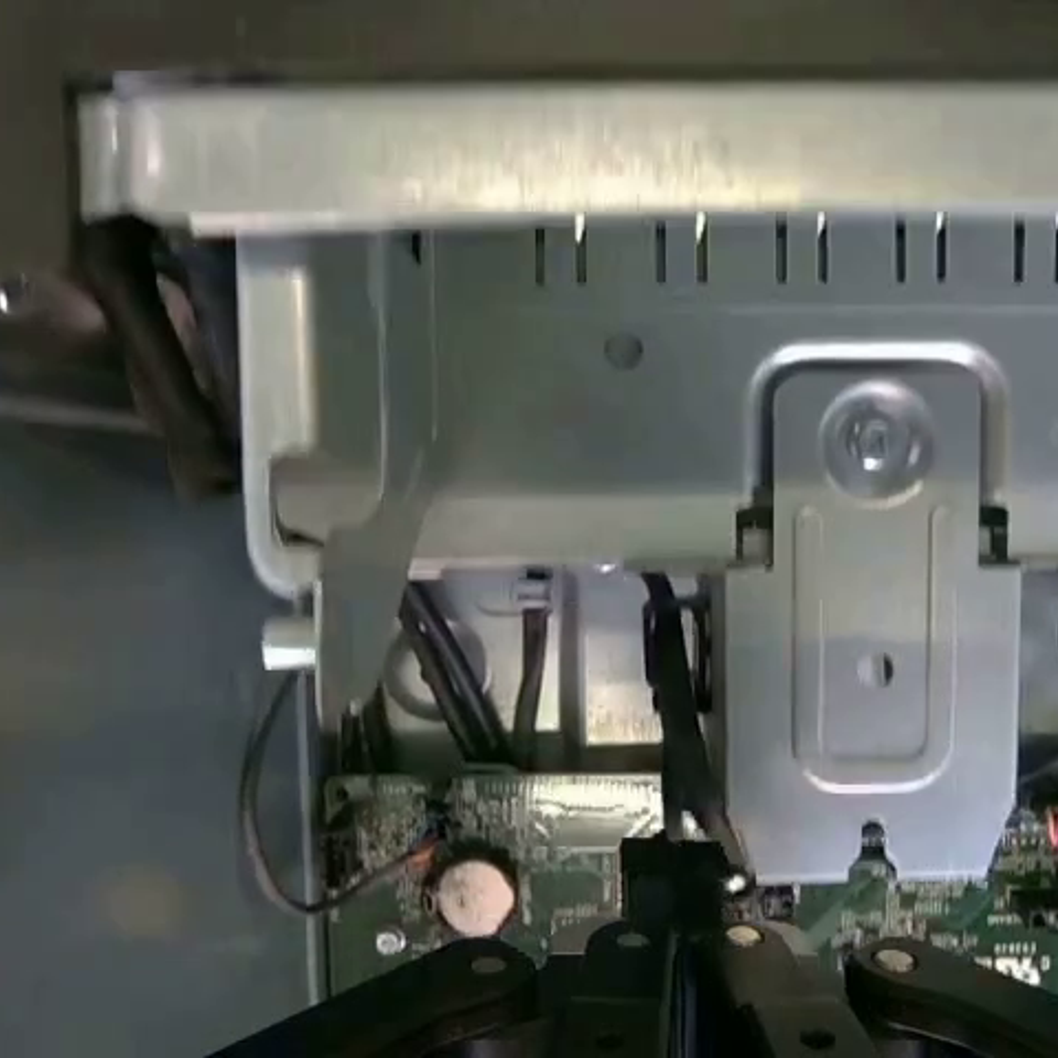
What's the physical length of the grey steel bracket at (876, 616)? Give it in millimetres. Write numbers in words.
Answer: seventy-nine millimetres
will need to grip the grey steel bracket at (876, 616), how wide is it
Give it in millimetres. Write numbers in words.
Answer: forty-eight millimetres
